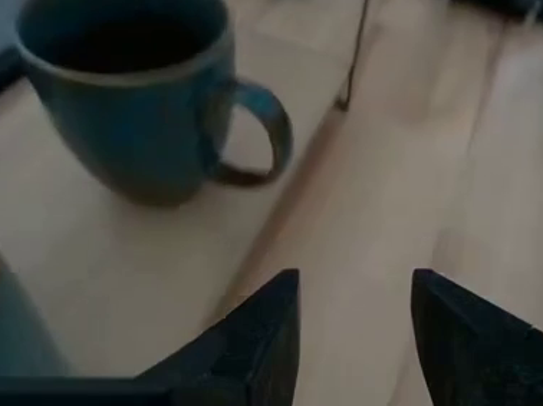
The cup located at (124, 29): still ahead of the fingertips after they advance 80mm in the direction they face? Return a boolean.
true

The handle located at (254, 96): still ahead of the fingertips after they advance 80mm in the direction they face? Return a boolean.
true

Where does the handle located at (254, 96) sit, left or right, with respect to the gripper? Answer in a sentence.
Aligning the TCP with the handle located at (254, 96) requires a shift to the left.

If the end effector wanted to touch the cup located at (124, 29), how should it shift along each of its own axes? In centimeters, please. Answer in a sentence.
Measured from the fingertips in the gripper's own frame, the cup located at (124, 29) lies 11.9cm left, 6.4cm up and 17.7cm forward.

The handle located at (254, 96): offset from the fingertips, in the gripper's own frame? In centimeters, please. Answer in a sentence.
Measured from the fingertips in the gripper frame, the handle located at (254, 96) lies 4.0cm left, 3.3cm up and 12.0cm forward.

